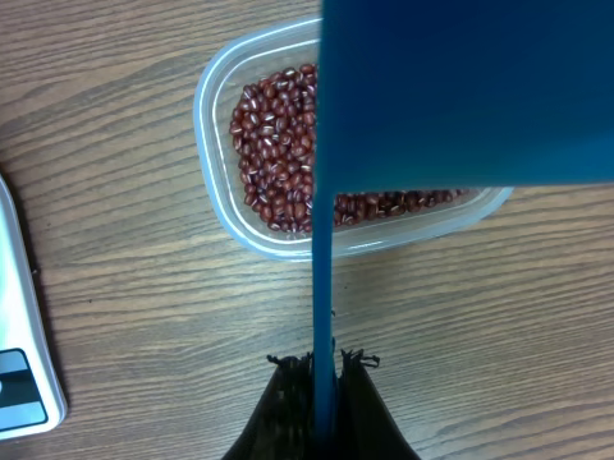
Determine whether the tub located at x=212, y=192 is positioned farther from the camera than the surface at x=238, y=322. No.
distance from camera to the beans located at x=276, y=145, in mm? 229mm.
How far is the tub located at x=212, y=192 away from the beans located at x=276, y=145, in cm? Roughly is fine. 5cm.
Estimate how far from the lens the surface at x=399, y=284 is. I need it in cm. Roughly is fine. 28cm.
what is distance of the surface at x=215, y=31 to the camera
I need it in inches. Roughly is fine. 11in.
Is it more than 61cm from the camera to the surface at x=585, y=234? No.
